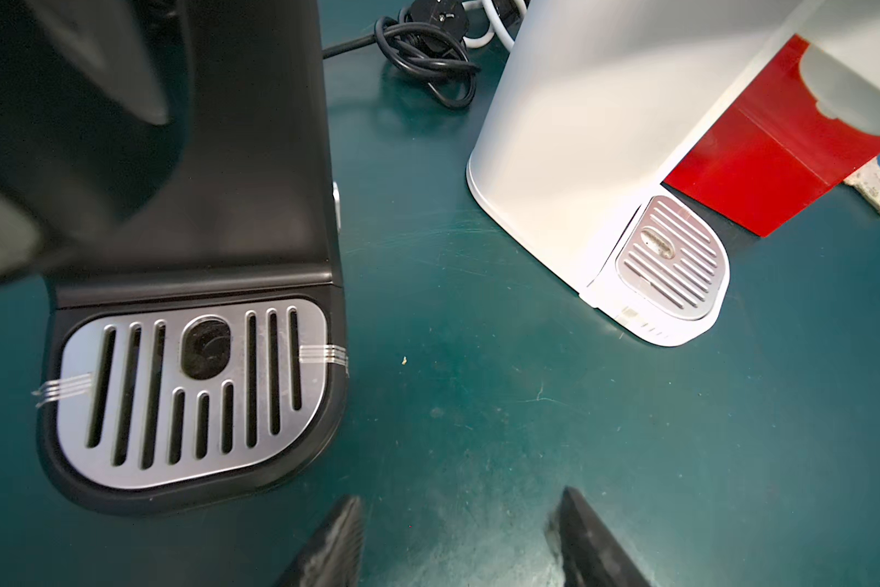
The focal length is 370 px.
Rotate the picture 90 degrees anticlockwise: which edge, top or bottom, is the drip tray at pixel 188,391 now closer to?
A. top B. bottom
B
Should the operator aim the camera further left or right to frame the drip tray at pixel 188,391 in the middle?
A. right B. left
B
